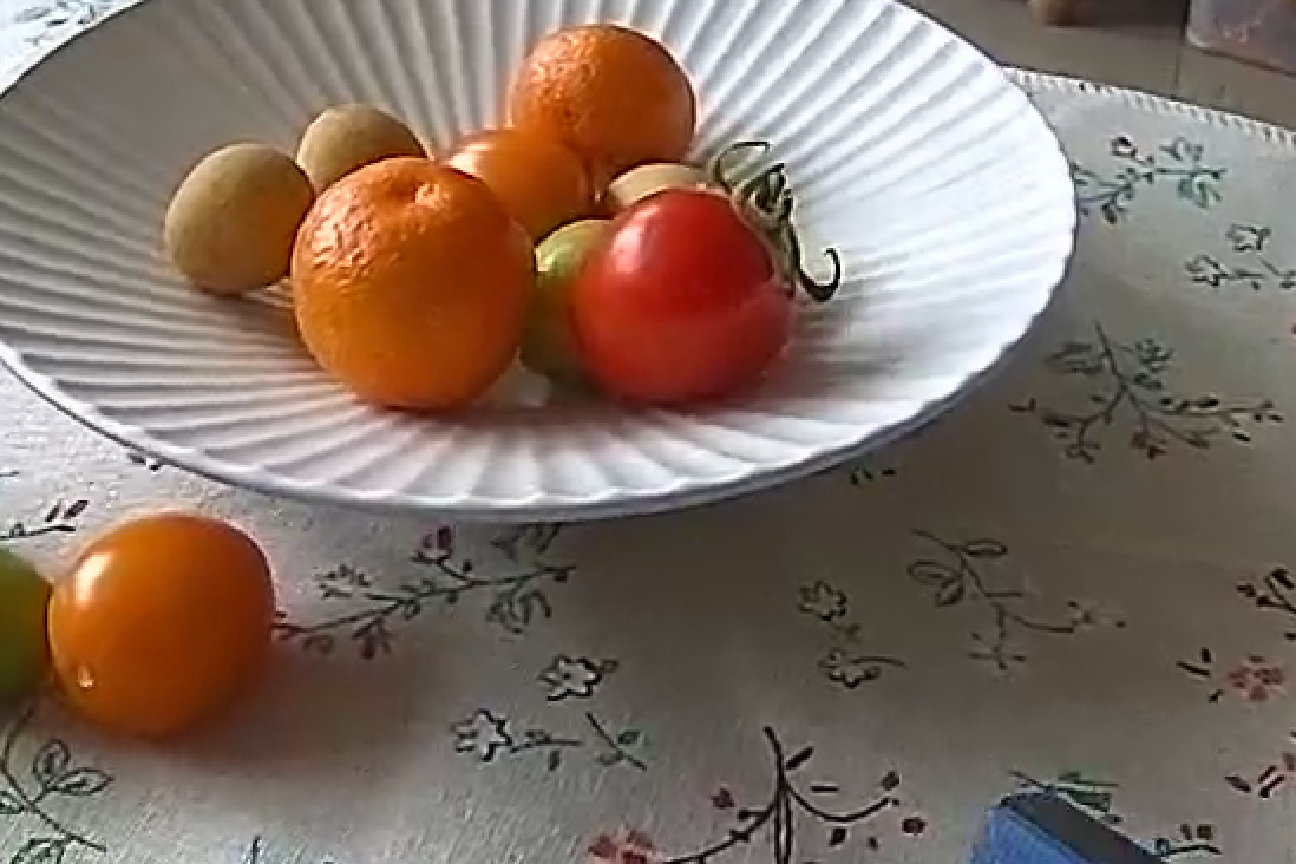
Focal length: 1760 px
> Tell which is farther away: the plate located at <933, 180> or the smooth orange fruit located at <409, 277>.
The plate, I'd say.
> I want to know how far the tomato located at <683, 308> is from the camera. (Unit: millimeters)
275 mm from the camera.
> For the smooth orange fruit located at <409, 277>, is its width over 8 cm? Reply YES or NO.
NO
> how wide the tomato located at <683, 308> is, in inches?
Around 1.4 in across.
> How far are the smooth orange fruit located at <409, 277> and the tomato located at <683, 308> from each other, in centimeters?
Around 4.5 cm, point to point.
